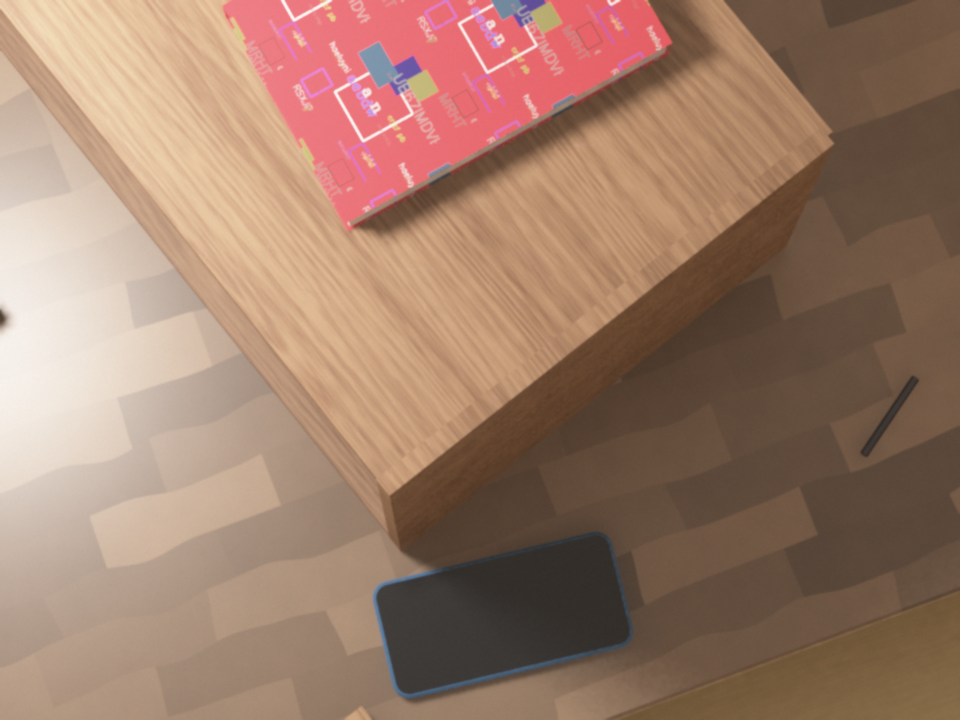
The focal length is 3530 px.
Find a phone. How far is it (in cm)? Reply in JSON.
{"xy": [502, 615], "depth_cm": 207.9}
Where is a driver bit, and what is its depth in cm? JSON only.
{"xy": [889, 416], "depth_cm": 210.2}
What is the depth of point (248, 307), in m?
1.83
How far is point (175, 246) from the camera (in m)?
2.11
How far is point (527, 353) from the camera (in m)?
1.82
